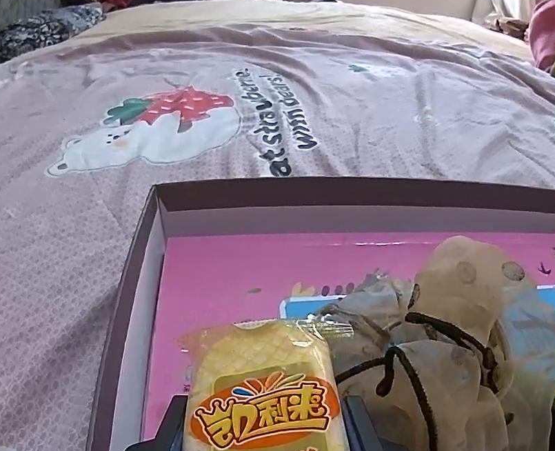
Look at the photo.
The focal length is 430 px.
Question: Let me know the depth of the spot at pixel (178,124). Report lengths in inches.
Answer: 13.6 inches.

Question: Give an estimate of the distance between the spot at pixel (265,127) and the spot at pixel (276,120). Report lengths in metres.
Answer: I'd say 0.018 metres.

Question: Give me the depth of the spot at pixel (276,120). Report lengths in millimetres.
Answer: Its depth is about 357 millimetres.

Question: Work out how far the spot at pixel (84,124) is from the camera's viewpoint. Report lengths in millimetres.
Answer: Somewhere near 352 millimetres.

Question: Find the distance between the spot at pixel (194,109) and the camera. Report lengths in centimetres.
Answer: I'd say 37.5 centimetres.

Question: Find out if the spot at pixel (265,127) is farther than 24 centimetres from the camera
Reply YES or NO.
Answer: YES

